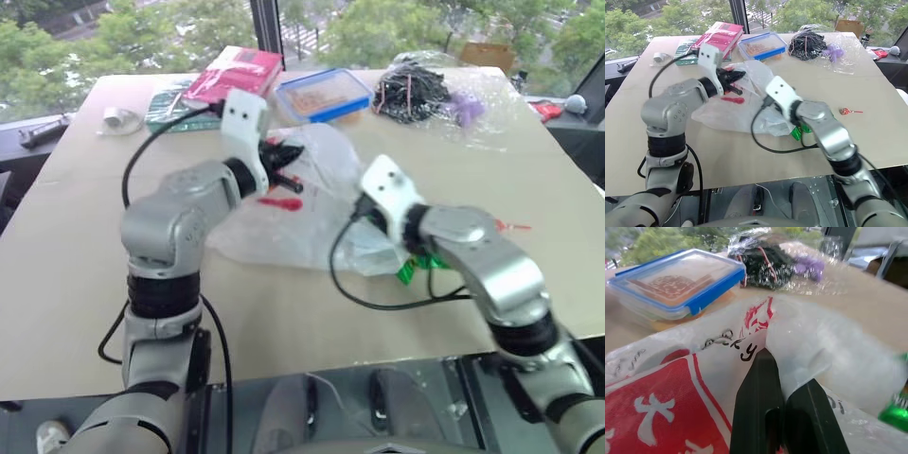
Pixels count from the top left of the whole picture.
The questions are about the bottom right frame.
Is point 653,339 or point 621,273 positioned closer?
point 653,339

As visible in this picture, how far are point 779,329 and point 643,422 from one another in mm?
87

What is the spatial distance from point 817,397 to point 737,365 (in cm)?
5.1

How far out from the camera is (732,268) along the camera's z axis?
29.4cm

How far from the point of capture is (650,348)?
144 millimetres

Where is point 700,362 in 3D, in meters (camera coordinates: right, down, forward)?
(-0.032, 0.012, 0.107)

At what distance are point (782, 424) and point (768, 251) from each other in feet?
1.25

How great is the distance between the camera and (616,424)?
0.10 meters

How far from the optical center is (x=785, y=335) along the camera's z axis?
0.08 meters

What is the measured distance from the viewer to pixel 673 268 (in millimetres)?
280

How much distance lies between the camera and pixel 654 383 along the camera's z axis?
10.7cm

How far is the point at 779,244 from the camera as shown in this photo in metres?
0.46

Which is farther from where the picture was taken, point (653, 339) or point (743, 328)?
point (653, 339)

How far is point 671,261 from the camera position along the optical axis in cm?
29.9

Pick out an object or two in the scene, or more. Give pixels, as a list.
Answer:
- printed film (676,402)

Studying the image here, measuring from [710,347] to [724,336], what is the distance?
16 millimetres

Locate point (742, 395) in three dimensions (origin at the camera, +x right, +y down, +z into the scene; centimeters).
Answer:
(-0.5, 1.8, 6.3)
